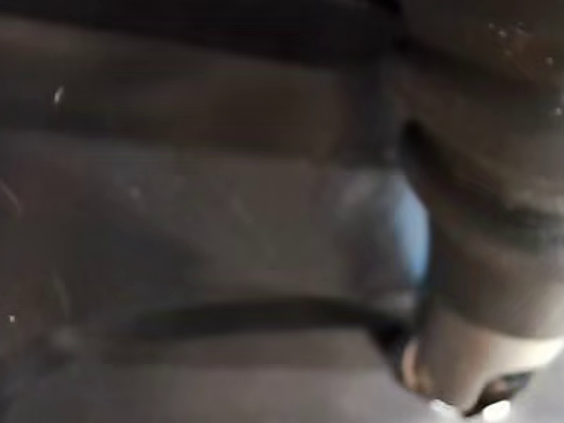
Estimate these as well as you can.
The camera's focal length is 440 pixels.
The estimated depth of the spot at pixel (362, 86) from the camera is 8.9cm.
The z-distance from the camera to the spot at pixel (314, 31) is 8.0cm.
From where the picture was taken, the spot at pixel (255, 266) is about 10.2cm away.
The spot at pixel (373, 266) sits 10.3cm from the camera.
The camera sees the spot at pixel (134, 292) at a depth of 10.2cm.
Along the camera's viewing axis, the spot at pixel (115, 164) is 9.3cm out.
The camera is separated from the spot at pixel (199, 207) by 9.7cm.
